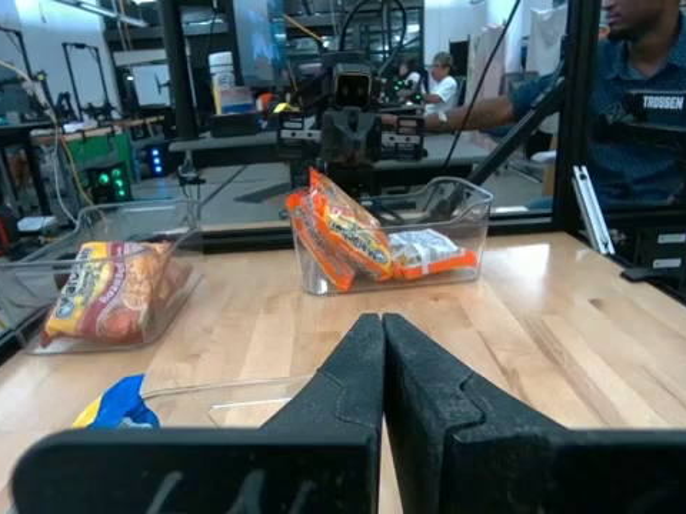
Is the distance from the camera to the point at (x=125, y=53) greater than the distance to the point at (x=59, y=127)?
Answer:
Yes
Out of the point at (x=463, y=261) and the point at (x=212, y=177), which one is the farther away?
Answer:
The point at (x=212, y=177)
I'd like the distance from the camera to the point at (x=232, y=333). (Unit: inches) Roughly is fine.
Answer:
20 inches
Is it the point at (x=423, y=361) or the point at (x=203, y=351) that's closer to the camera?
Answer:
The point at (x=423, y=361)
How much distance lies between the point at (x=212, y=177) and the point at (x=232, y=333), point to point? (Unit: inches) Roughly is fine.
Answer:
34 inches
